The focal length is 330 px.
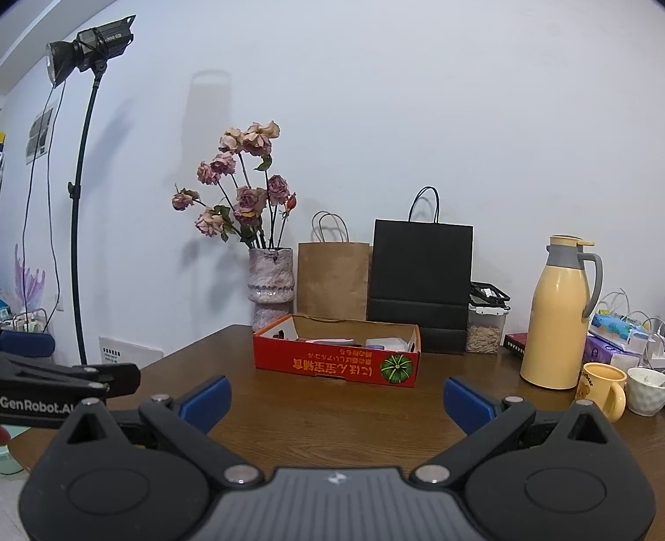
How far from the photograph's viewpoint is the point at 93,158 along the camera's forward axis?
3.810ft

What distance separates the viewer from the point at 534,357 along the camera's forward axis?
0.572 meters

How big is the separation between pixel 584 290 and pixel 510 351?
0.334 metres

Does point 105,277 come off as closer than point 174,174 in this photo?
No

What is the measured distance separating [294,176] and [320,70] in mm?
380

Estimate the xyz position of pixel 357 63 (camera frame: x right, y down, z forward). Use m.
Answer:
(0.078, -0.676, 0.905)

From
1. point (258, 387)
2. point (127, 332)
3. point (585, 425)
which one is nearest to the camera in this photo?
point (585, 425)

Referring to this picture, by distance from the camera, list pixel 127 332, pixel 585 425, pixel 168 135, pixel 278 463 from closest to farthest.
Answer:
pixel 585 425 → pixel 278 463 → pixel 168 135 → pixel 127 332

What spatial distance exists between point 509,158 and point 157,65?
1.425 metres

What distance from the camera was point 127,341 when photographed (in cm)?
117.0

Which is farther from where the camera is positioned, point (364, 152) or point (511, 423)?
point (364, 152)

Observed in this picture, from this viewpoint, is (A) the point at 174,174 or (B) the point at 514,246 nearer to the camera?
(B) the point at 514,246

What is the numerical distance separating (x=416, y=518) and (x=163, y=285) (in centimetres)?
124.6

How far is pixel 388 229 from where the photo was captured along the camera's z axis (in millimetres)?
824

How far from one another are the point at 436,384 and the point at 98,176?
1543 millimetres

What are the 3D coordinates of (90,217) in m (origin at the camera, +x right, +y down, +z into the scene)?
(-1.107, -0.271, 1.178)

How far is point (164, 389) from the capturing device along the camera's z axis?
50.8 centimetres

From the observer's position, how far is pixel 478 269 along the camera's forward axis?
878mm

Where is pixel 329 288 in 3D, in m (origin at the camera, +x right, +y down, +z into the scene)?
(-0.007, 0.049, 0.897)

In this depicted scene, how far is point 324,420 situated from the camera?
454 millimetres

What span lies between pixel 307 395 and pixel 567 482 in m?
0.537

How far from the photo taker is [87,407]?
6.6 centimetres

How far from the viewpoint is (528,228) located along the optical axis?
2.742ft
